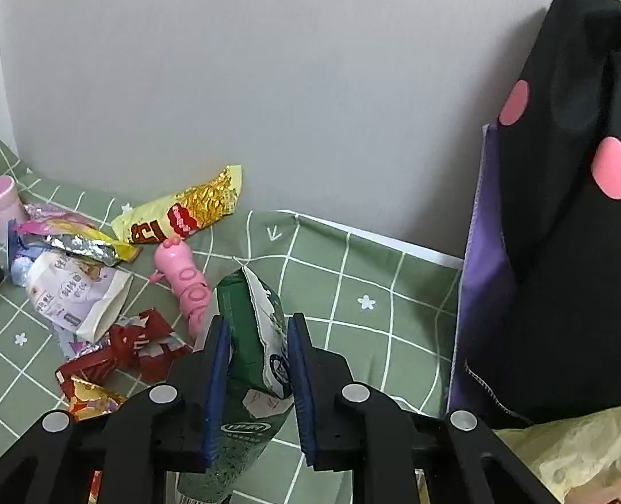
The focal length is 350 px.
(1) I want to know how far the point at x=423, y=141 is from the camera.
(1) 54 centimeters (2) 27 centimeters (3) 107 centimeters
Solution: 2
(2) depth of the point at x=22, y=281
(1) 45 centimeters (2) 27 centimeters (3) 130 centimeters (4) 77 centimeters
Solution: 2
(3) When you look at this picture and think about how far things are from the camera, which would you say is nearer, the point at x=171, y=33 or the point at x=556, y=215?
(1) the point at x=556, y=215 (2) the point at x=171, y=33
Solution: 1
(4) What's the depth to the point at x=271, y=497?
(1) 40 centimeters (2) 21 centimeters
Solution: 2
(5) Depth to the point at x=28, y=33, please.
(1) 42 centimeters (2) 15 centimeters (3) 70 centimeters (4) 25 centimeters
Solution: 4
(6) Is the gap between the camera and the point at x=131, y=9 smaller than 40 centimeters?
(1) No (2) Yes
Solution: 2
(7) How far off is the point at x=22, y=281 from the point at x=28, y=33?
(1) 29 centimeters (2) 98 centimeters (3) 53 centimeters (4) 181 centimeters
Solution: 1
